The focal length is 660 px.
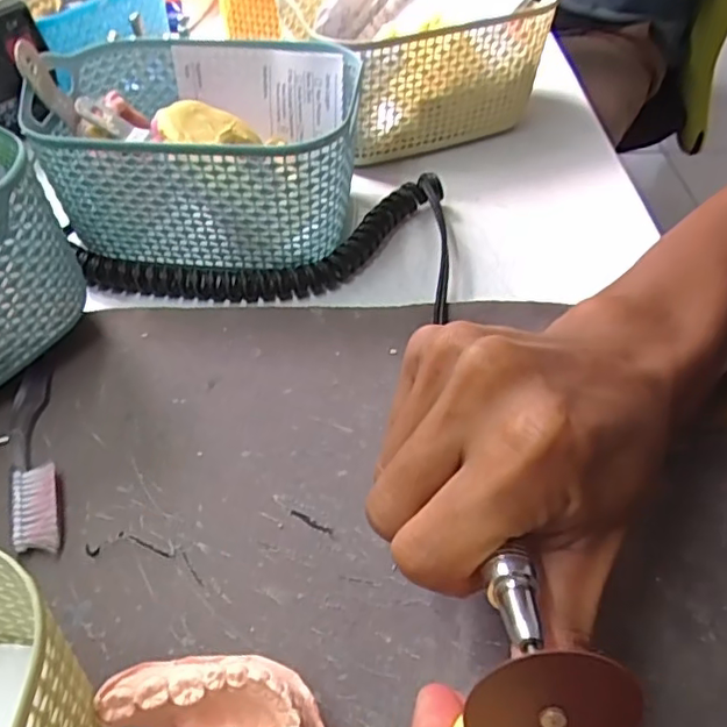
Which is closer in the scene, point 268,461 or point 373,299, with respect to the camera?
point 268,461

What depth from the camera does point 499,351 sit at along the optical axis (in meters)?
0.179

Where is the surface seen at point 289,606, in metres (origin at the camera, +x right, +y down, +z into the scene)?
(-0.028, 0.088, 0.236)

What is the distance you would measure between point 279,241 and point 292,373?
0.243 feet

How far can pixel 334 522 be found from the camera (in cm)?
25.9

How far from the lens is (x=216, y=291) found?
34.8 centimetres

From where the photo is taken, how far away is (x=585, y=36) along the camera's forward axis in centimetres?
113.2

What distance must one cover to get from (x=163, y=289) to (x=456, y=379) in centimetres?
22.1

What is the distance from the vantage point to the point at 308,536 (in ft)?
0.836

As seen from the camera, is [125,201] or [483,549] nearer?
[483,549]

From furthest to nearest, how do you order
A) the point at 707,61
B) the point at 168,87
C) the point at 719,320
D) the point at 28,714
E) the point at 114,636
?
the point at 707,61, the point at 168,87, the point at 719,320, the point at 114,636, the point at 28,714

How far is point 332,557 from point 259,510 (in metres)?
0.037

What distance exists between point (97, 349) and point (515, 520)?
23.8 cm

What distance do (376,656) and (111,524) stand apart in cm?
11.6

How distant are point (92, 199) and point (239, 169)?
0.273 ft

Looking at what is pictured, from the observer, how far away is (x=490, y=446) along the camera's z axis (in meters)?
0.169

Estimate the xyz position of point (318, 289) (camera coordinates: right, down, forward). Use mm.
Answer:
(-26, -39, 357)

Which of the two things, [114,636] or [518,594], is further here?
[114,636]

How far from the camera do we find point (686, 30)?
1.171 meters

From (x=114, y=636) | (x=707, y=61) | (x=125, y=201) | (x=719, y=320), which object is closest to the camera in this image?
(x=114, y=636)

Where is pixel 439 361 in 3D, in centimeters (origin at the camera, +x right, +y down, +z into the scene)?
(2.1, 0.0, 19.6)

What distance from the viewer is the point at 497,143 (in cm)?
47.0

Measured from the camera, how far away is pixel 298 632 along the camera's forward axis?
0.229m
